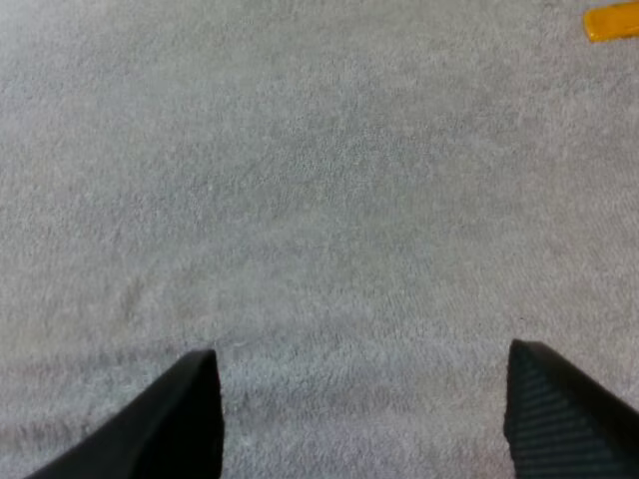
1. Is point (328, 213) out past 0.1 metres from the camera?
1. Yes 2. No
1. Yes
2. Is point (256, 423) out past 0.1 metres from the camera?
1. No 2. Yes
2. Yes
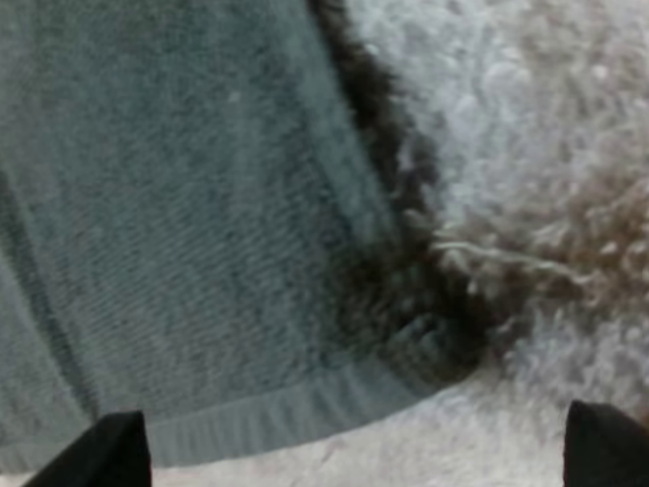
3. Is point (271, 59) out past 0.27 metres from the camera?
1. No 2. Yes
1. No
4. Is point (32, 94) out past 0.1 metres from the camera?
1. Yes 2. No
1. Yes
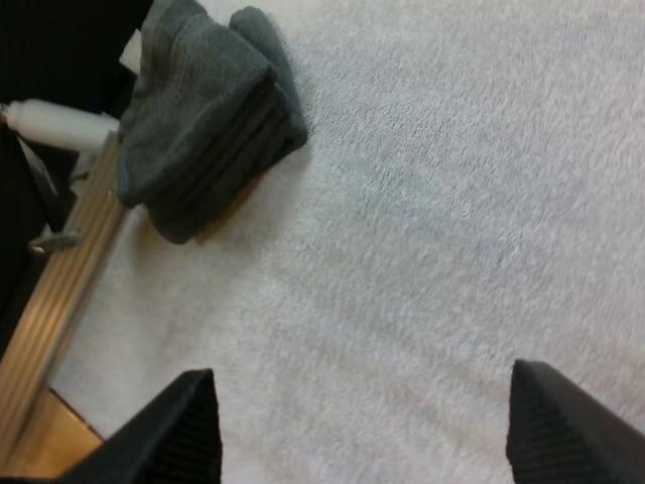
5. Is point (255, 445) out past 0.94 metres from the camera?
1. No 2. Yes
1. No
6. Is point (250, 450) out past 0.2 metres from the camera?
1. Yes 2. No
1. Yes
